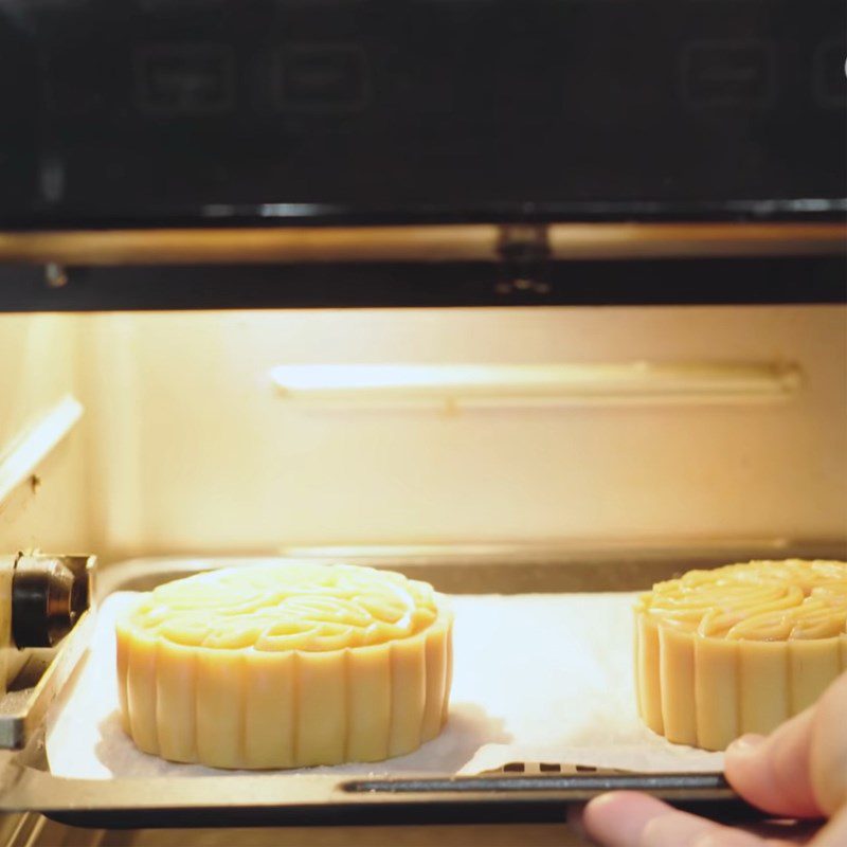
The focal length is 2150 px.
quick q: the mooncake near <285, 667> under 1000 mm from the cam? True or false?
true
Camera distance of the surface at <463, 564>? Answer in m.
0.627
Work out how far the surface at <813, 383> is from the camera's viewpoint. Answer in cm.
61.1
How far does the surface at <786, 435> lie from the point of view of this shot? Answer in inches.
24.4
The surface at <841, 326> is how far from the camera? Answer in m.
0.609
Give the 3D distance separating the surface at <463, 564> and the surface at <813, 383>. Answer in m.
0.113
